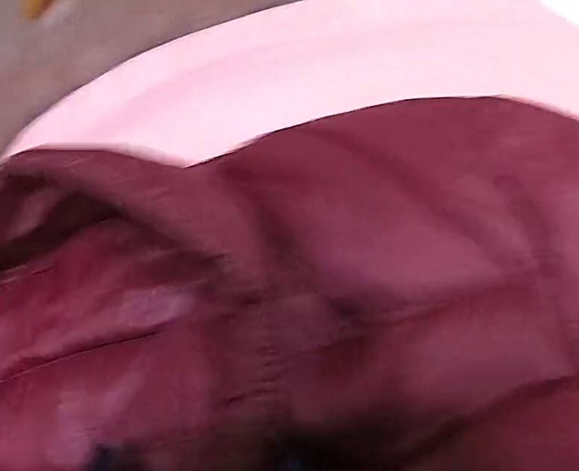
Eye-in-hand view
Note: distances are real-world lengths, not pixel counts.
Operator: dist the spot at pixel [64, 344] to the spot at pixel [475, 321]?
Robot: Approximately 13.9 centimetres
Operator: Depth of the spot at pixel [64, 344] from the viewer?
Robot: Approximately 15.2 centimetres
Operator: which one closer to camera, the spot at pixel [433, 260] or the spot at pixel [251, 72]?
Robot: The spot at pixel [433, 260]
